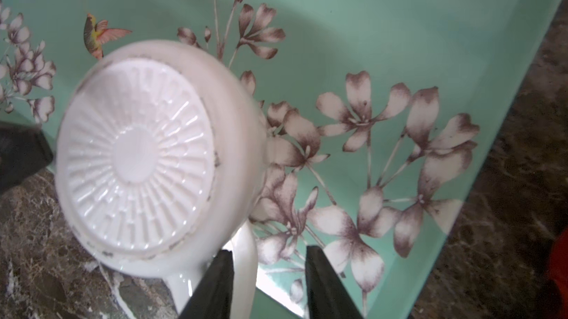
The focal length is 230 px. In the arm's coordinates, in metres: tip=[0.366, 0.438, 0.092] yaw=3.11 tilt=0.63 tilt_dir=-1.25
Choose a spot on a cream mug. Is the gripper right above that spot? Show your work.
Cream mug: at (161, 144)
Spot straight below the gripper: (291, 215)
Gap right in the image: about -0.035 m
Gap up in the image: about 0.043 m
Image right, in the arm's axes = (cos(yaw), sin(yaw)) = (cos(3.11), sin(3.11)) = (-1.000, 0.032)
Image up, in the arm's axes = (-sin(yaw), cos(yaw)) = (-0.032, -1.000)
Move = gap right * image right + gap up * image up = -0.035 * (-1.000, 0.032) + 0.043 * (-0.032, -1.000) = (0.034, -0.044) m
New position = tip + move = (0.366, 0.438) + (0.034, -0.044) = (0.400, 0.394) m
Distance to move = sqrt(0.034^2 + (-0.044)^2) = 0.056 m
Lined up (within 0.02 m)? 0.056 >= 0.02, so no
